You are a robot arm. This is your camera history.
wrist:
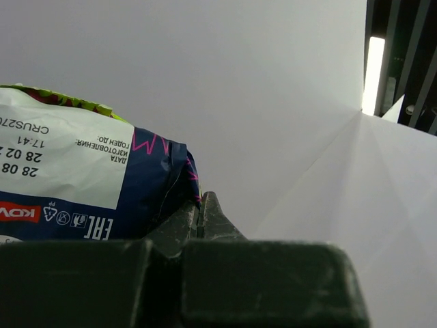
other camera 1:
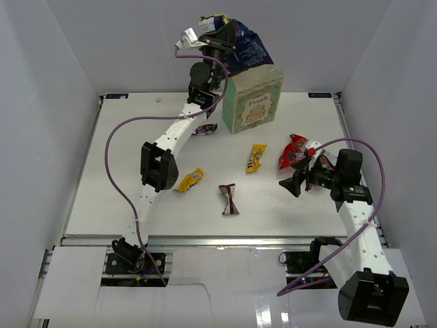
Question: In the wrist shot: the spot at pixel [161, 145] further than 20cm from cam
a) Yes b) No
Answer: b

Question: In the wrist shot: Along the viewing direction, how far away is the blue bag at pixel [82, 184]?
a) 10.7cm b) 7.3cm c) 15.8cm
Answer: a

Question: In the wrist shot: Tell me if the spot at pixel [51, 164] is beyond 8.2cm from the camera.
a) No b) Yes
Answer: b

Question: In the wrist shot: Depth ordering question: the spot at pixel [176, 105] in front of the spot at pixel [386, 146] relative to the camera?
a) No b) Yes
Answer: b

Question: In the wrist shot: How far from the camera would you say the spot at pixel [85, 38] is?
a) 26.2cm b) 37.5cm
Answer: a

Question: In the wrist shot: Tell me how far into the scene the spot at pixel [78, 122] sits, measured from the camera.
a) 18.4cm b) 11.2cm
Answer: b

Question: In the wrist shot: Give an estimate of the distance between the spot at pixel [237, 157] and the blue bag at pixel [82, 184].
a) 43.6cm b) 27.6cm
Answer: a

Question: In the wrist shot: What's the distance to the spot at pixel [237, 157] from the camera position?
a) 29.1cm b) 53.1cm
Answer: b

